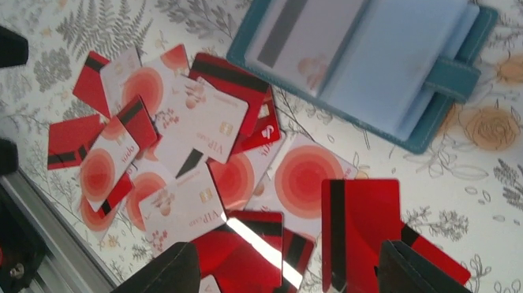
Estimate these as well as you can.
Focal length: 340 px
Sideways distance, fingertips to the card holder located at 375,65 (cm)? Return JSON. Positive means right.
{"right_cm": 5.4}

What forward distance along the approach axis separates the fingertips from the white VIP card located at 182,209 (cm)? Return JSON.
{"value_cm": 16.3}

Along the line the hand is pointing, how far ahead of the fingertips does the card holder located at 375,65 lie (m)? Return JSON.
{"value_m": 0.155}

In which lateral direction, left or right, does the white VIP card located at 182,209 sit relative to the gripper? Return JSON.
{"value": "left"}

